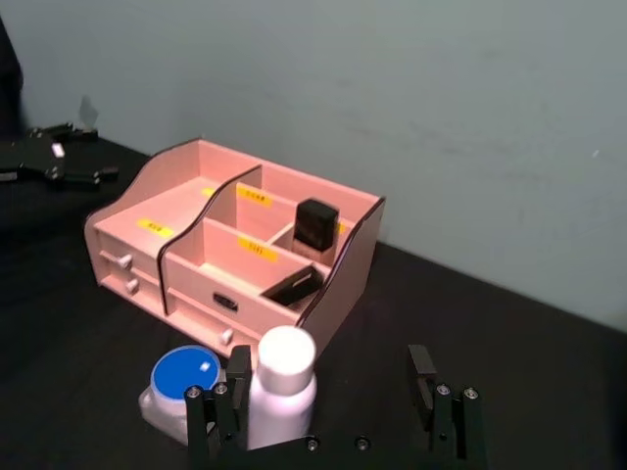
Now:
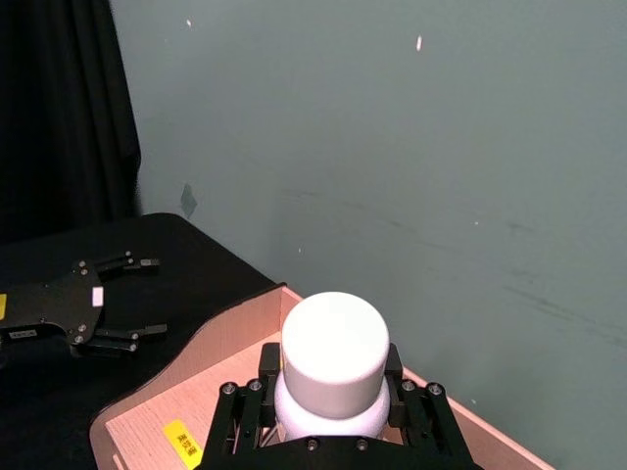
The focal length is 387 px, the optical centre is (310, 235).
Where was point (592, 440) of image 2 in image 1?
[399, 211]
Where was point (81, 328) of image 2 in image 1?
[54, 169]
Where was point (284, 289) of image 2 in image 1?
[200, 142]
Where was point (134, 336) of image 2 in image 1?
[95, 174]
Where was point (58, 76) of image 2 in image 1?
out of view
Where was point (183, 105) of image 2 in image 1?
[69, 14]
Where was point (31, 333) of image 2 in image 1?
[13, 176]
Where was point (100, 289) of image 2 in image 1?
[59, 145]
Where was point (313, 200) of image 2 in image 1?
[209, 89]
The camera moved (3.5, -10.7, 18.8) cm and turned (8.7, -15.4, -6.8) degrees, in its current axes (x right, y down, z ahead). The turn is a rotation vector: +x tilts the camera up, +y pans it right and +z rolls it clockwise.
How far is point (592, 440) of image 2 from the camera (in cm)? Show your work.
Same point in image 1: (399, 211)
Lens distortion: small
Corrected for the turn = (399, 211) rotated by (-8.7, 15.4, 6.8) degrees = (518, 289)
Shift in y = 289 - 440 = -151 px
Pixels from centre = 289 - 235 = 54 px
Depth = (focal length * move down - pixels from centre * move ahead) / shift = (387 * (-10.7) - 54 * 18.8) / (-151) = (-4140.9 - 1015.2) / (-151) = -5156.1 / (-151) = 34.1 cm
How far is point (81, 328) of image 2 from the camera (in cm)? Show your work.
Same point in image 1: (54, 169)
Lens distortion: small
Corrected for the turn = (54, 169) rotated by (-8.7, 15.4, 6.8) degrees = (191, 213)
Shift in y = 213 - 328 = -115 px
Pixels from centre = 213 - 235 = -22 px
Depth = (focal length * move down - pixels from centre * move ahead) / shift = (387 * (-10.7) - (-22) * 18.8) / (-115) = (-4140.9 - (-413.6)) / (-115) = -3727.3 / (-115) = 32.4 cm
